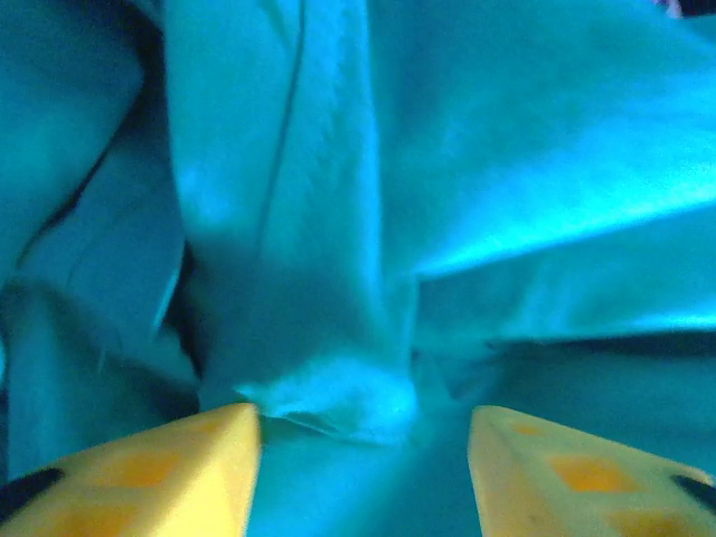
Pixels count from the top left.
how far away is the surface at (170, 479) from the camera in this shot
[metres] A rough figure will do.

0.06 metres

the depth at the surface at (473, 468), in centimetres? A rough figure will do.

9 centimetres

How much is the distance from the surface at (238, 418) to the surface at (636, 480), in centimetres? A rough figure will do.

7 centimetres

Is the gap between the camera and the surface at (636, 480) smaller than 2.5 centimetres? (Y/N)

N

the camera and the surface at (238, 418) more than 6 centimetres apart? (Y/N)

Y

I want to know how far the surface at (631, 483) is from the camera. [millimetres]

61 millimetres

